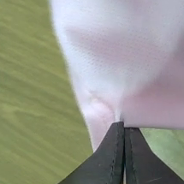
How distant is the point at (8, 37) from the point at (75, 126)? Answer in metres. Answer in a sentence. The distance of the point at (75, 126) from the point at (8, 37) is about 0.067 meters.
Checking: how far is the point at (56, 123) from my camera right now? Answer in metres. Answer in a sentence. The range from the camera to the point at (56, 123) is 0.219 meters.
Say which is nearer to the lens: the point at (120, 22) or the point at (46, 27). Answer in a sentence. In the comparison between the point at (120, 22) and the point at (46, 27), the closer to the camera is the point at (120, 22).
For this image, determine the depth of the point at (8, 37). Answer in metres. Answer in a sentence. Looking through the camera, the point at (8, 37) is about 0.209 meters away.
I want the one farther from the camera, the point at (6, 157) or the point at (149, 172). Answer in a sentence. Comparing how far the point at (6, 157) and the point at (149, 172) are from the camera, the farther is the point at (6, 157).
Depth reading at the point at (75, 126)? Answer in metres. Answer in a sentence. In this image, the depth of the point at (75, 126) is roughly 0.211 meters.
From the point at (56, 123), how far is the point at (46, 27)? Answer in metres. Answer in a sentence. The direct distance between the point at (56, 123) and the point at (46, 27) works out to 0.063 meters.
Distance between the point at (6, 157) and the point at (120, 22) please
Answer in metres. Answer in a sentence. As the crow flies, the point at (6, 157) to the point at (120, 22) is 0.159 meters.
